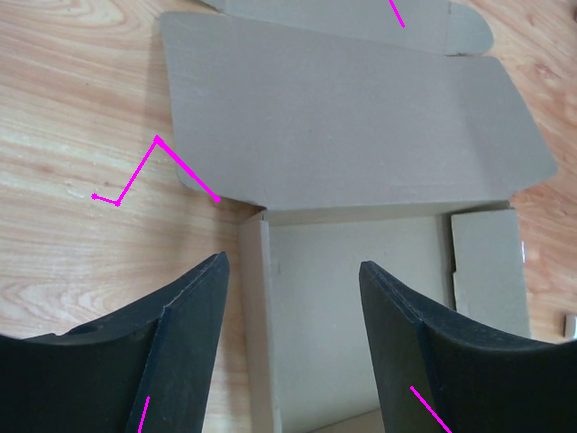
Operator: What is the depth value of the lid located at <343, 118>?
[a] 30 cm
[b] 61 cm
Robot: a
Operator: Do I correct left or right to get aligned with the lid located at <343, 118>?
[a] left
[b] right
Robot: b
